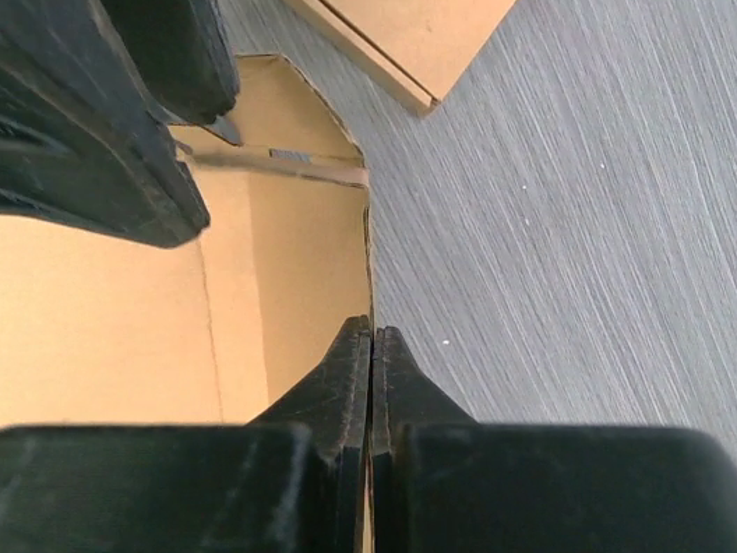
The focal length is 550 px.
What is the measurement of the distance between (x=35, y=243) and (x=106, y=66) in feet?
0.770

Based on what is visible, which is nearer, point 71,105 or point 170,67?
point 71,105

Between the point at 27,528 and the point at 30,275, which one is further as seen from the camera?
the point at 30,275

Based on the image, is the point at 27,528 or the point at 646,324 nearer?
the point at 27,528

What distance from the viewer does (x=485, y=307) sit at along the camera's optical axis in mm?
341

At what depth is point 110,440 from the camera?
1.36 inches

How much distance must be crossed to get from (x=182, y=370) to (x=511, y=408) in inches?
8.10

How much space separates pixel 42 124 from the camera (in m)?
0.073

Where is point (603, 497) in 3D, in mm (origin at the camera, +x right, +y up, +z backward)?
(14, -13, -32)

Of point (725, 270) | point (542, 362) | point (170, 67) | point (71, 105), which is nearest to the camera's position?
point (71, 105)

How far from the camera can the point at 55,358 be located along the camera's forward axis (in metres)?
0.279

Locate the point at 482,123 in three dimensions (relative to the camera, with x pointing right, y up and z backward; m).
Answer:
(0.068, 0.091, -0.323)

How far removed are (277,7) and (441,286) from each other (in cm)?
18.1

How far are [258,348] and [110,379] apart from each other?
0.255 ft

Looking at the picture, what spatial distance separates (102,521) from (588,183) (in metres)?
0.358

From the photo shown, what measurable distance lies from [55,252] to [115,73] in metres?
0.231

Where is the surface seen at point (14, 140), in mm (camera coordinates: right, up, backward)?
(-50, 19, -77)

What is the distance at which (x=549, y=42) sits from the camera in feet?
1.067

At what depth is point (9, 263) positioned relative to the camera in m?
0.264

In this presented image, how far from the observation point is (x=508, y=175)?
0.332m

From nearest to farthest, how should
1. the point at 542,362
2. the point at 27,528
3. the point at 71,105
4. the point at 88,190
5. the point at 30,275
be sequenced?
the point at 27,528
the point at 71,105
the point at 88,190
the point at 30,275
the point at 542,362

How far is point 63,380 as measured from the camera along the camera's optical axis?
0.926 feet

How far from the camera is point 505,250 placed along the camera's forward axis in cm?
33.8
